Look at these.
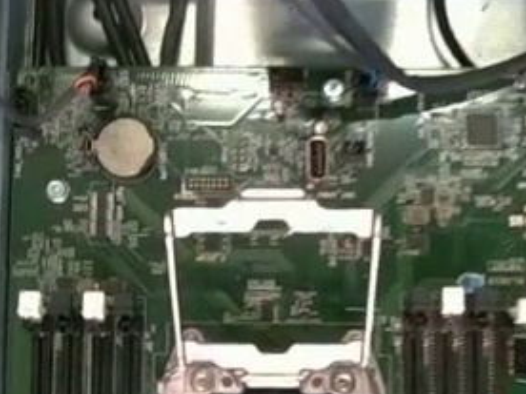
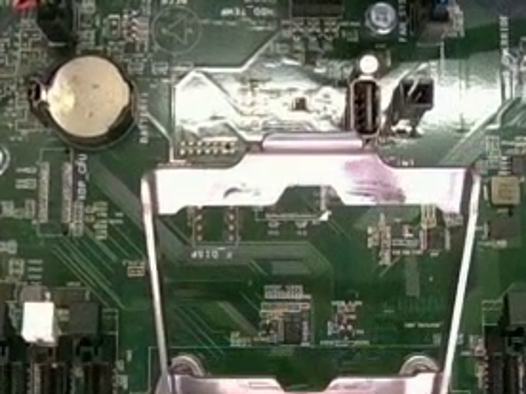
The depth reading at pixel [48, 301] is 17.8 cm.
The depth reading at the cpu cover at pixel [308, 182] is 13.7 cm.
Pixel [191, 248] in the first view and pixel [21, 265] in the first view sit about 5.9 cm from each other.
